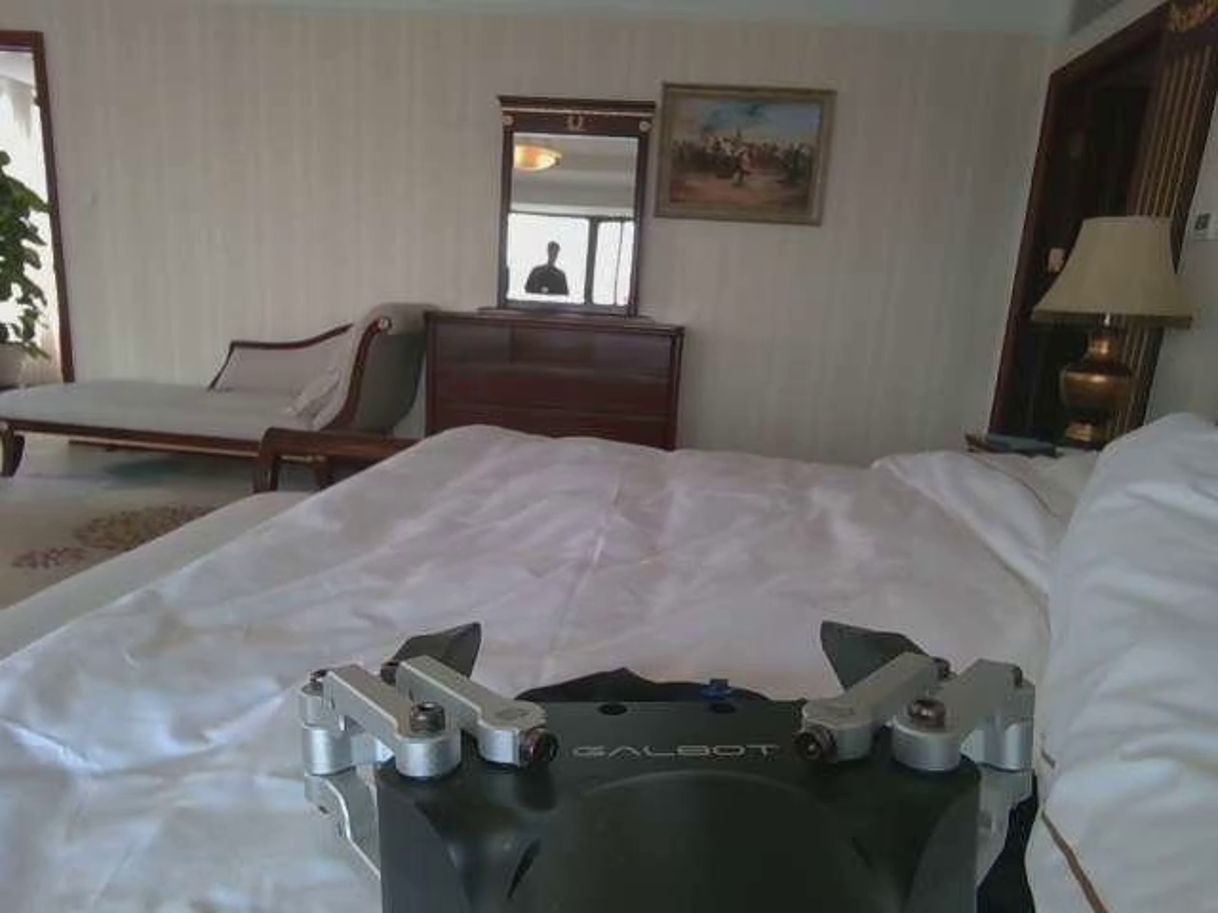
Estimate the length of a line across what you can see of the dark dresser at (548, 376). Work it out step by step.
Physical span ≈ 112.4 cm
Opposite edges: (429, 369), (678, 385)
Apparent span = √((678 - 429)² + (385 - 369)²) = 250 px
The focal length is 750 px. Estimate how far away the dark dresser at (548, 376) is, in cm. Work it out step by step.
Distance = focal length × physical span / apparent span = 750 × 112.4 / 250 = 337.2 cm
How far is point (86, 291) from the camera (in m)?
3.93
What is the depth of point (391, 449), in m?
1.91
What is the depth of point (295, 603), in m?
0.81
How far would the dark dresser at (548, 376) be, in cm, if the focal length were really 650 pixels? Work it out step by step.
Distance = focal length × physical span / apparent span = 650 × 112.4 / 250 = 292.2 cm
